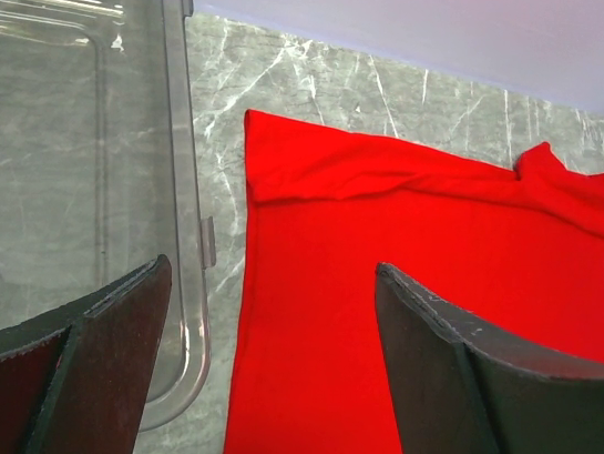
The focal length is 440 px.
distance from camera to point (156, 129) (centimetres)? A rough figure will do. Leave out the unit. 40
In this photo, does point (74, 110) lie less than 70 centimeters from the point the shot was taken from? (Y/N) Y.
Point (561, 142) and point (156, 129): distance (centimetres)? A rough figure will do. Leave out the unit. 60
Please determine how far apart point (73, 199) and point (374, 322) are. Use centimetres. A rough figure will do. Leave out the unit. 29
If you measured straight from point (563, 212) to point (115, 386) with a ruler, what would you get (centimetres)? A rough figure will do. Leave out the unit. 63
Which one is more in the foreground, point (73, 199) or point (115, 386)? point (115, 386)
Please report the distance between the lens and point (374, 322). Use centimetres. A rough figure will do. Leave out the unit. 42
